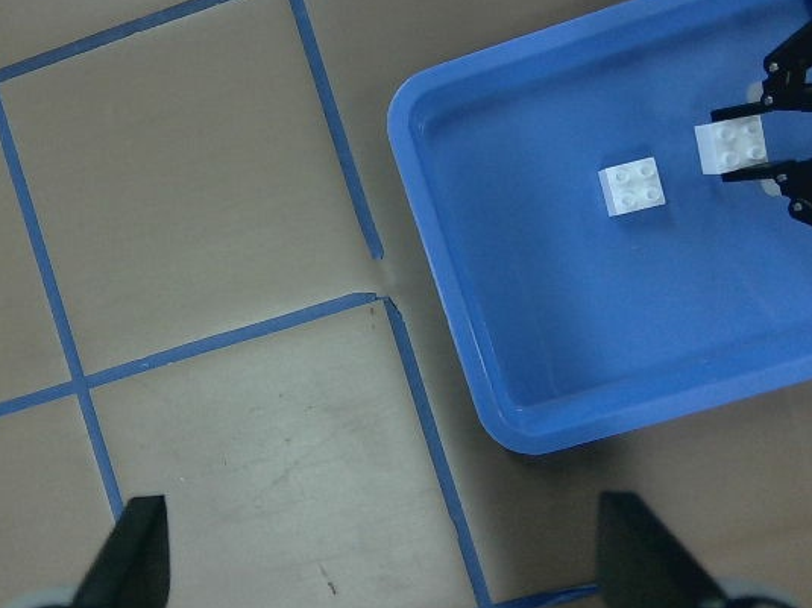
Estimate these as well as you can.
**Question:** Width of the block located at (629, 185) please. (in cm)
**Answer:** ~3.6 cm.

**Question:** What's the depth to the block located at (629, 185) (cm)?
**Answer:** ~46.6 cm.

